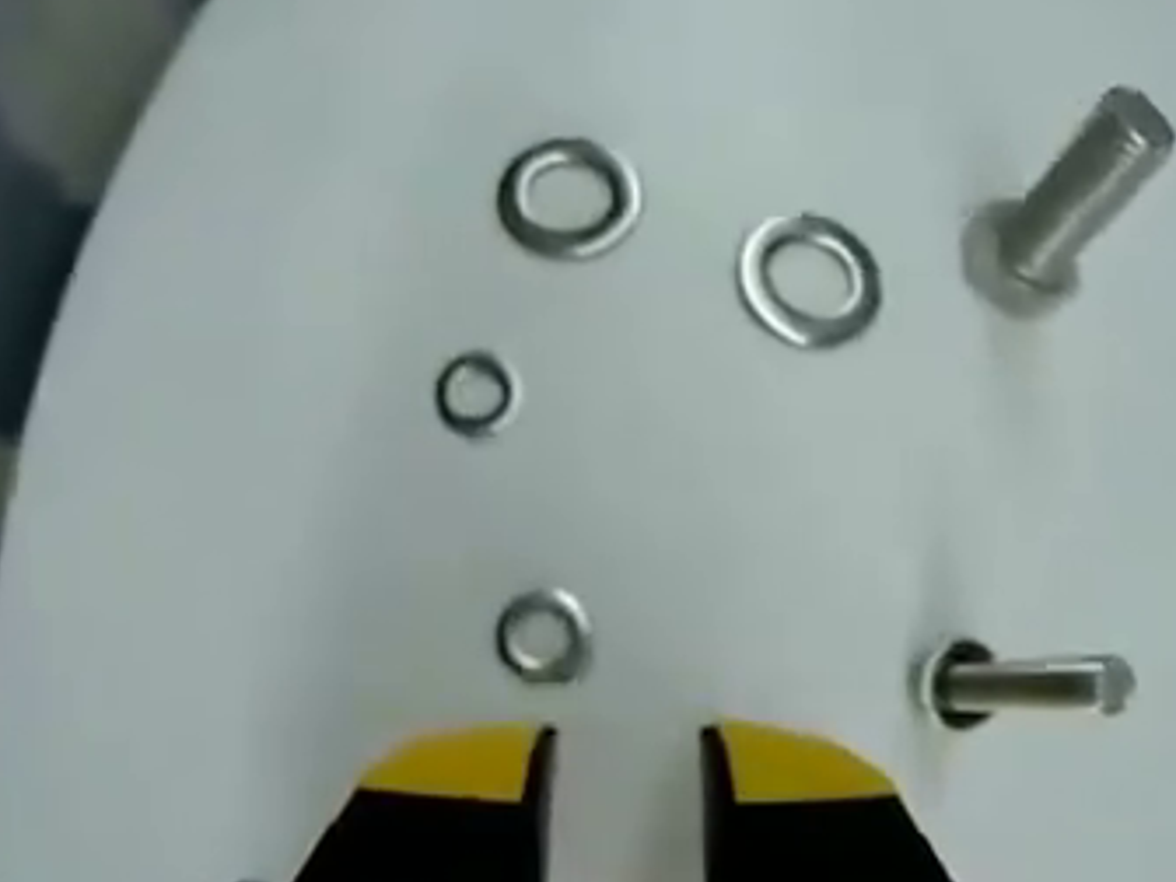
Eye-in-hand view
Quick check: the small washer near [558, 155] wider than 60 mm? Nope
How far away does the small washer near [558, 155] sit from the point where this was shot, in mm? Around 183 mm.
